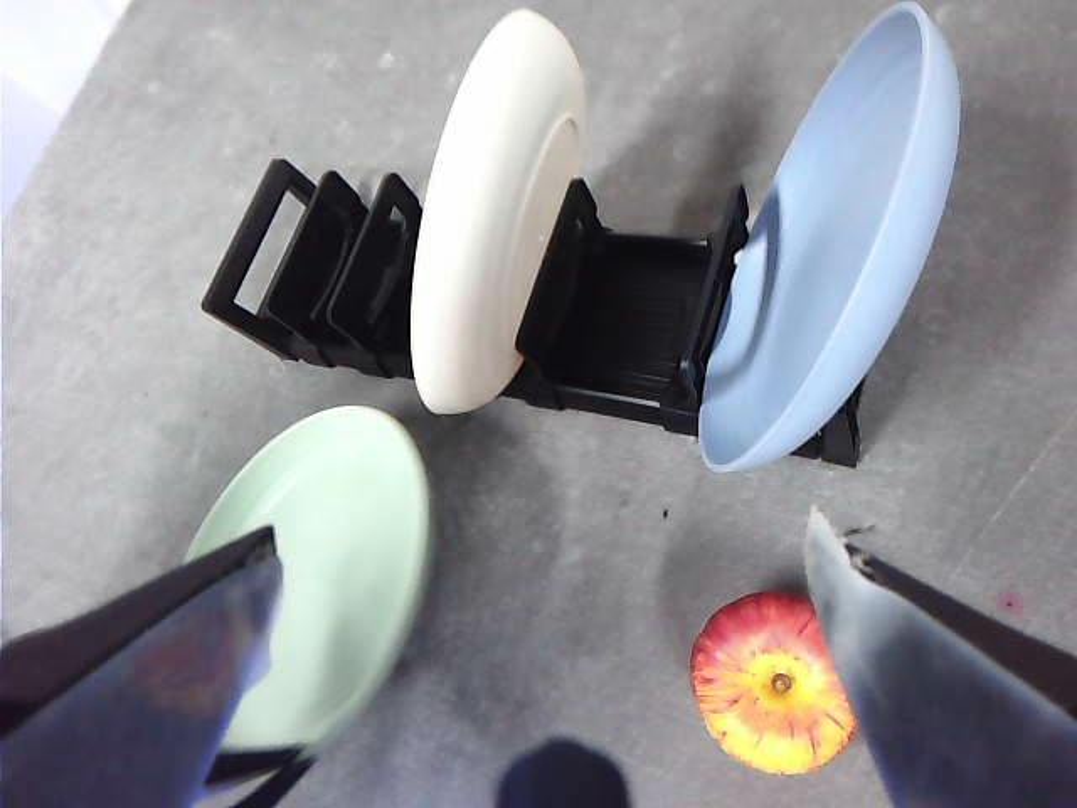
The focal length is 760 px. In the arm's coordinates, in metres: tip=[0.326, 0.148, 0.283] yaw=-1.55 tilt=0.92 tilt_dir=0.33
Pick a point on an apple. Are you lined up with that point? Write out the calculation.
Apple: pixel (773, 682)
Going straight down, the gripper lands at: (730, 694)
Gap right in the image ≈ 0.017 m
Gap up in the image ≈ 0.005 m
Image right, in the arm's axes = (cos(yaw), sin(yaw)) = (cos(-1.55), sin(-1.55)) = (0.021, -1.000)
Image up, in the arm's axes = (-sin(yaw), cos(yaw)) = (1.000, 0.021)
Move = gap right · image right + gap up · image up = 0.017 · (0.021, -1.000) + 0.005 · (1.000, 0.021) = (0.005, -0.017) m
Goal = tip + move = (0.326, 0.148) + (0.005, -0.017) = (0.331, 0.131) m
Length of the move = √(0.005² + (-0.017)²) = 0.018 m
Lined up (within 0.02 m)? 0.018 < 0.02, so yes
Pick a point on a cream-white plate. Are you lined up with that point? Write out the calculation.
Cream-white plate: pixel (497, 209)
Going straight down, the gripper lands at: (730, 694)
Gap right in the image ≈ -0.058 m
Gap up in the image ≈ 0.171 m
Image right, in the arm's axes = (cos(yaw), sin(yaw)) = (cos(-1.55), sin(-1.55)) = (0.021, -1.000)
Image up, in the arm's axes = (-sin(yaw), cos(yaw)) = (1.000, 0.021)
Move = gap right · image right + gap up · image up = -0.058 · (0.021, -1.000) + 0.171 · (1.000, 0.021) = (0.170, 0.062) m
Goal = tip + move = (0.326, 0.148) + (0.170, 0.062) = (0.496, 0.210) m
Length of the move = √(0.170² + 0.062²) = 0.181 m
Lined up (within 0.02 m)? 0.181 ≥ 0.02, so no
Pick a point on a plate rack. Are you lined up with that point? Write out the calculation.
Plate rack: pixel (623, 310)
Going straight down, the gripper lands at: (730, 694)
Gap right in the image ≈ -0.047 m
Gap up in the image ≈ 0.222 m
Image right, in the arm's axes = (cos(yaw), sin(yaw)) = (cos(-1.55), sin(-1.55)) = (0.021, -1.000)
Image up, in the arm's axes = (-sin(yaw), cos(yaw)) = (1.000, 0.021)
Move = gap right · image right + gap up · image up = -0.047 · (0.021, -1.000) + 0.222 · (1.000, 0.021) = (0.221, 0.052) m
Goal = tip + move = (0.326, 0.148) + (0.221, 0.052) = (0.547, 0.200) m
Length of the move = √(0.221² + 0.052²) = 0.227 m
Lined up (within 0.02 m)? 0.227 ≥ 0.02, so no
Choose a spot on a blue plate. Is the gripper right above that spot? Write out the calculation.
Blue plate: pixel (833, 253)
Going straight down, the gripper lands at: (730, 694)
Gap right in the image ≈ 0.068 m
Gap up in the image ≈ 0.186 m
Image right, in the arm's axes = (cos(yaw), sin(yaw)) = (cos(-1.55), sin(-1.55)) = (0.021, -1.000)
Image up, in the arm's axes = (-sin(yaw), cos(yaw)) = (1.000, 0.021)
Move = gap right · image right + gap up · image up = 0.068 · (0.021, -1.000) + 0.186 · (1.000, 0.021) = (0.187, -0.064) m
Goal = tip + move = (0.326, 0.148) + (0.187, -0.064) = (0.513, 0.084) m
Length of the move = √(0.187² + (-0.064)²) = 0.198 m
Lined up (within 0.02 m)? 0.198 ≥ 0.02, so no
